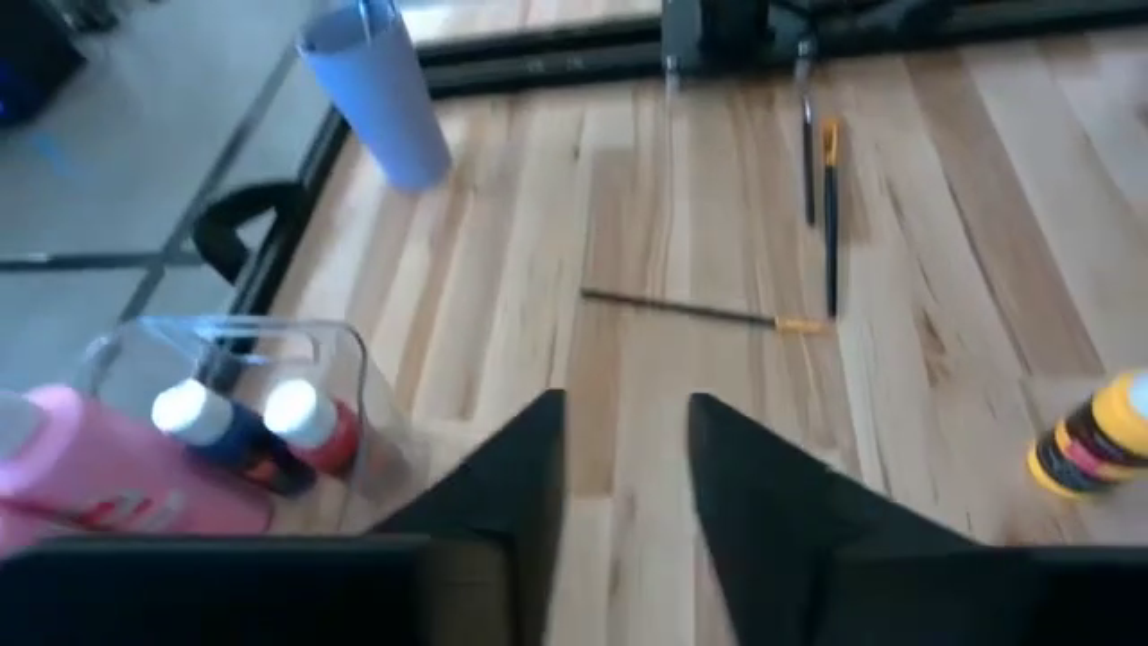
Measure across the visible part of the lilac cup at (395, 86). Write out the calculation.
Real size ≈ 6.9 cm
Endpoints: (346, 118), (423, 69)
Size in the image = √((423 - 346)² + (118 - 69)²) = 91 px
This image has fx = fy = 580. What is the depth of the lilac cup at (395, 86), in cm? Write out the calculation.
Depth = focal length · real size / size in the image = 580 · 6.9 / 91 = 44.0 cm
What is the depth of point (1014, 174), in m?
0.393
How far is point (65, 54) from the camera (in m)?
2.700
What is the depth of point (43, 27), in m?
2.629
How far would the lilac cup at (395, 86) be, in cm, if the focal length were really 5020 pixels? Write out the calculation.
Depth = focal length · real size / size in the image = 5020 · 6.9 / 91 = 380.6 cm
